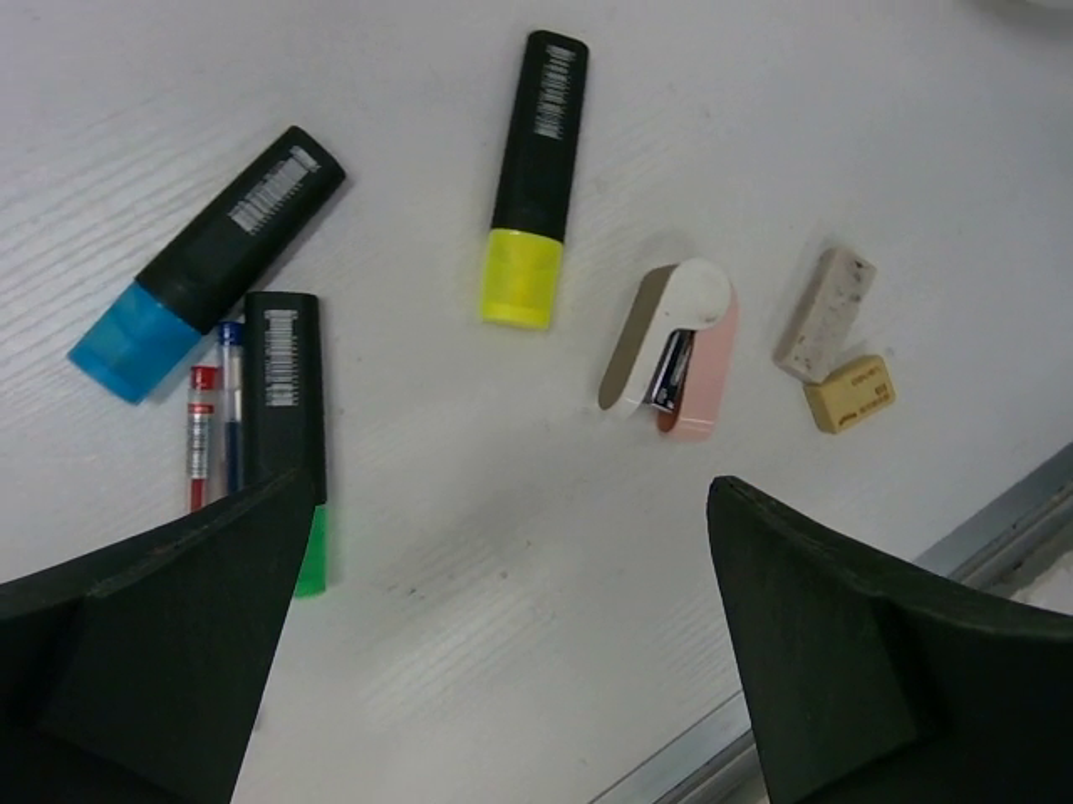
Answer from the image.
- Suppose the picture is shown in a mirror. Does the red pen located at column 203, row 376 then appear on the right?
- yes
- Is it false that the blue pen located at column 228, row 330 sits left of the photo's centre?
- no
